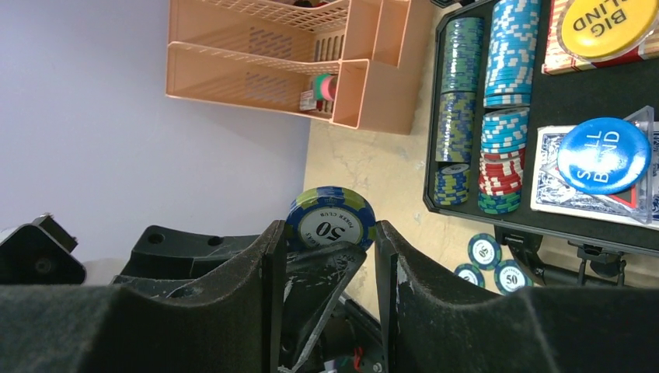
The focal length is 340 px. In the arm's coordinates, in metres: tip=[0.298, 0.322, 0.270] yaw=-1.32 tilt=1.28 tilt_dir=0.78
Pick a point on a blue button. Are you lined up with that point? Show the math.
Blue button: at (604, 151)
Spot straight below the gripper: (332, 226)
Error right in the picture ~ 0.039 m
Error up in the picture ~ 0.046 m
Picture right, in the arm's axes = (cos(yaw), sin(yaw)) = (cos(-1.32), sin(-1.32)) = (0.248, -0.969)
Picture up, in the arm's axes = (-sin(yaw), cos(yaw)) = (0.969, 0.248)
Move = error right * picture right + error up * picture up = 0.039 * (0.248, -0.969) + 0.046 * (0.969, 0.248) = (0.054, -0.026) m
Goal = tip + move = (0.298, 0.322) + (0.054, -0.026) = (0.352, 0.296) m
Length of the move = sqrt(0.054**2 + (-0.026)**2) = 0.060 m
Lined up (within 0.02 m)? 0.060 >= 0.02, so no
